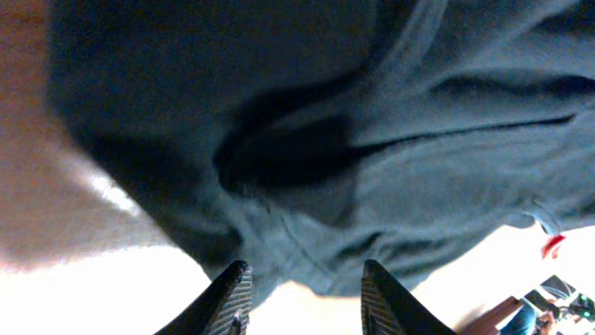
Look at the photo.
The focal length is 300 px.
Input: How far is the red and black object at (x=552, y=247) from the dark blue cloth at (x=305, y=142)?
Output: 52.5 cm
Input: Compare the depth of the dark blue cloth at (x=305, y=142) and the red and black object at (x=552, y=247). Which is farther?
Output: the red and black object
